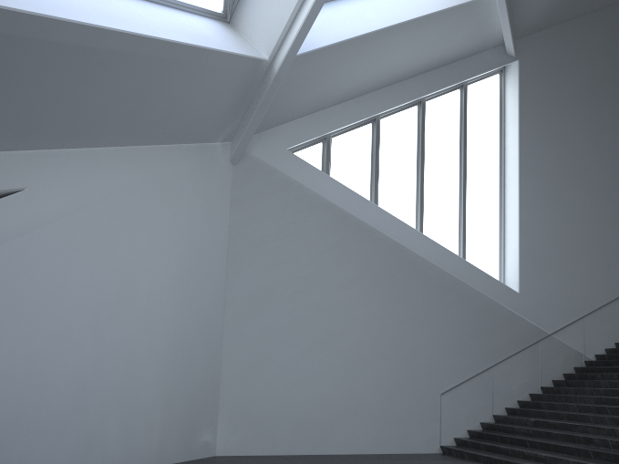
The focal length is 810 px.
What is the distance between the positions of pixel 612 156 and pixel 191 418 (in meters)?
13.7

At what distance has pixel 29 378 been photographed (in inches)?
389

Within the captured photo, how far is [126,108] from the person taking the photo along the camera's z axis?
11536 mm

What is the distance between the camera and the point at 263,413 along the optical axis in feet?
50.9

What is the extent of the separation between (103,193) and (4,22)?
3.71m

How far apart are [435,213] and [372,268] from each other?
2.74 metres

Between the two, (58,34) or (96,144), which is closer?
(58,34)

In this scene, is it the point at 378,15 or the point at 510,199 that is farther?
the point at 510,199

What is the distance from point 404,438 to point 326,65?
7886mm

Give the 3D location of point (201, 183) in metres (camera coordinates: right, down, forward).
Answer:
(-1.93, -0.87, 14.59)

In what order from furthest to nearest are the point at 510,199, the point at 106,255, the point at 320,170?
the point at 510,199 → the point at 320,170 → the point at 106,255

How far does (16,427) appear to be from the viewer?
9.64m

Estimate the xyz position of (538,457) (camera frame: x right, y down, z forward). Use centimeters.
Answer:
(405, 398, 1416)

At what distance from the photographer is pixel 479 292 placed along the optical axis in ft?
61.1

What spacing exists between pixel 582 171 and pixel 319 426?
10021 millimetres

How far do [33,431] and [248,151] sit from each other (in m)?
7.72

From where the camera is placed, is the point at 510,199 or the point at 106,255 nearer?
the point at 106,255

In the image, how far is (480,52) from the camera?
64.5 feet

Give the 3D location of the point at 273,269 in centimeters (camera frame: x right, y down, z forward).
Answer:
(-72, 74, 1603)

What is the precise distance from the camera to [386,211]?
17617mm

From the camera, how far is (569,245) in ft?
66.5

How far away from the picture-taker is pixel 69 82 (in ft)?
32.5

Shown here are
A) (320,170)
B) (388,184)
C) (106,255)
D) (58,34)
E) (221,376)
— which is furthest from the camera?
(388,184)
